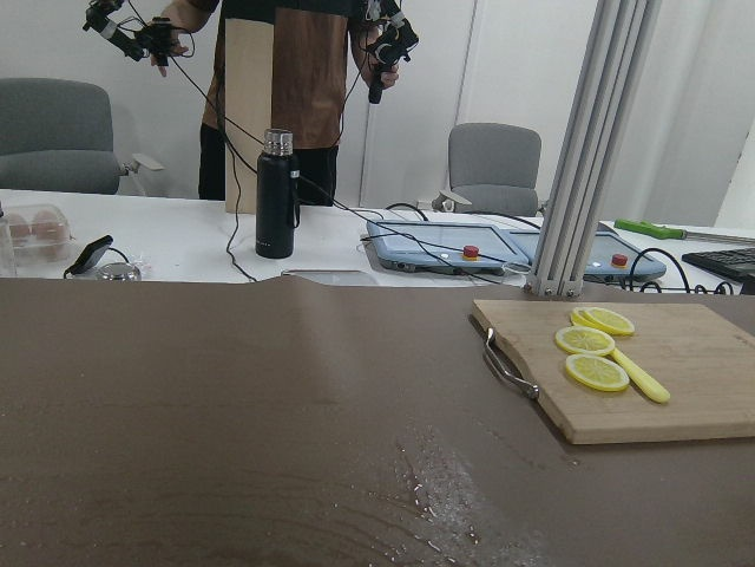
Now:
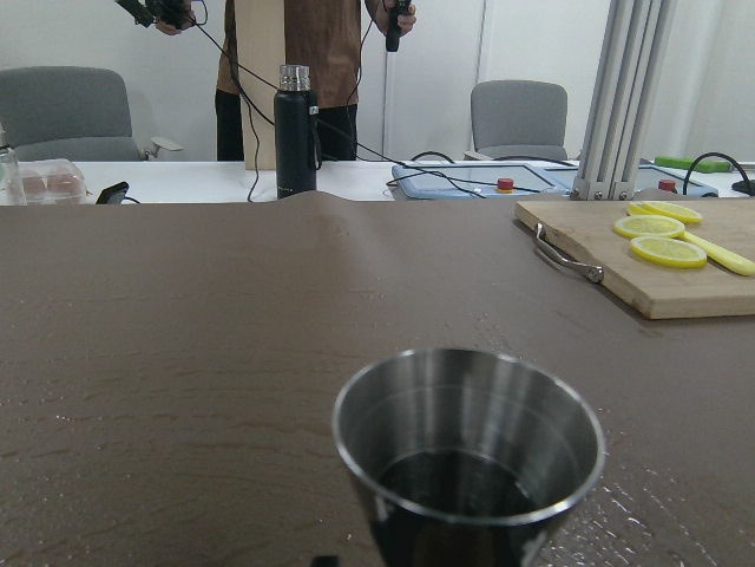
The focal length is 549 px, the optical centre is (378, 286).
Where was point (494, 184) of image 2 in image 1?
[461, 250]
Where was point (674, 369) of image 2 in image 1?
[584, 502]
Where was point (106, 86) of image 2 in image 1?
[90, 101]
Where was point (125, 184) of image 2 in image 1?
[109, 238]
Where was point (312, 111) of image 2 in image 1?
[293, 175]
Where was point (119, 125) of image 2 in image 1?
[101, 140]
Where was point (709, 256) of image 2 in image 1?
[631, 379]
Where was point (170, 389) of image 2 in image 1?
[154, 514]
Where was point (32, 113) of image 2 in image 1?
[13, 125]
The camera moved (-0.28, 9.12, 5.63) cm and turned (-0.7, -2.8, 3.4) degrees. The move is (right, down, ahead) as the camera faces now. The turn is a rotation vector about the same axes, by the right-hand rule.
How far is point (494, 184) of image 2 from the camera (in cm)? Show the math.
Match in image 1: (461, 250)
Lens distortion: small
Corrected for the turn = (461, 250) rotated by (0.7, 2.8, -3.4) degrees = (486, 237)
Parallax in y = 237 - 184 = 53 px
Pixels from centre = 237 - 286 = -49 px
Depth = (focal length × move down - pixels from centre × move ahead) / parallax = (549 × 9.12 - (-49) × 5.63) / 53 = (5006.88 - (-275.87)) / 53 = 5282.75 / 53 = 99.7 cm
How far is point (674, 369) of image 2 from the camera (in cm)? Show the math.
Match in image 1: (584, 502)
Lens distortion: small
Corrected for the turn = (584, 502) rotated by (0.7, 2.8, -3.4) degrees = (627, 485)
Parallax in y = 485 - 369 = 116 px
Pixels from centre = 485 - 286 = 199 px
Depth = (focal length × move down - pixels from centre × move ahead) / parallax = (549 × 9.12 - 199 × 5.63) / 116 = (5006.88 - 1120.37) / 116 = 3886.51 / 116 = 33.5 cm
